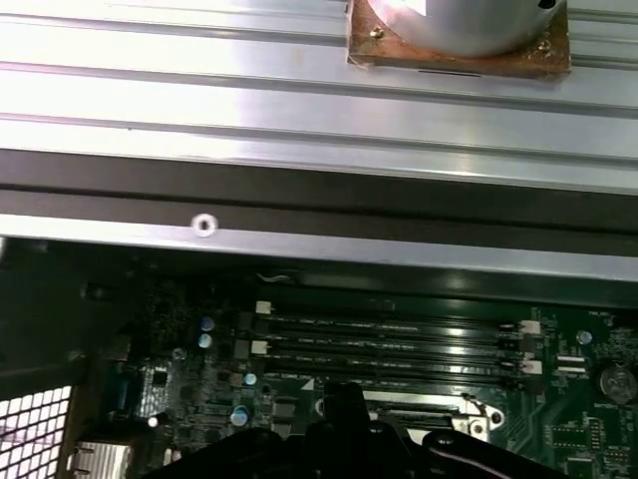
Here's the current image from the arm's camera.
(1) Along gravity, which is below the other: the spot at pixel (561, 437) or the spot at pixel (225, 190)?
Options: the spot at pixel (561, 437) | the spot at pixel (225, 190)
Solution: the spot at pixel (561, 437)
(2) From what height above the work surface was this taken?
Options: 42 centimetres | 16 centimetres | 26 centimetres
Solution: 26 centimetres
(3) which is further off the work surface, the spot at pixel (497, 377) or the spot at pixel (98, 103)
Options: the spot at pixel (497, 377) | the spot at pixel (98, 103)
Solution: the spot at pixel (497, 377)
